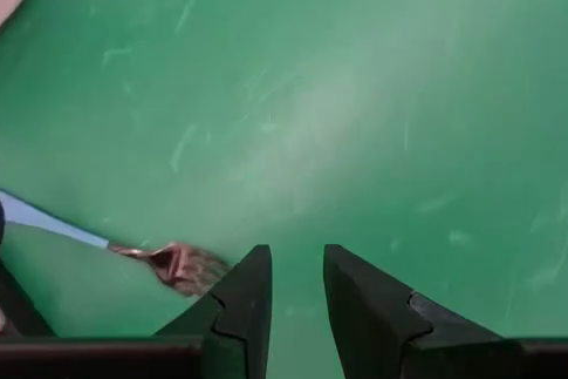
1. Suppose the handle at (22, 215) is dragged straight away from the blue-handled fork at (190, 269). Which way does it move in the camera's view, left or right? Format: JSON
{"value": "left"}
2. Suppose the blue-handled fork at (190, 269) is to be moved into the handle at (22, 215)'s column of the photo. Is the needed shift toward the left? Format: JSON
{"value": "yes"}
